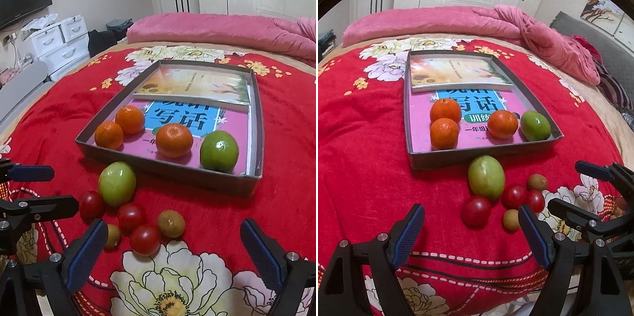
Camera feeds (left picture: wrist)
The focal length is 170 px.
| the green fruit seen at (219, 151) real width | 38 millimetres |
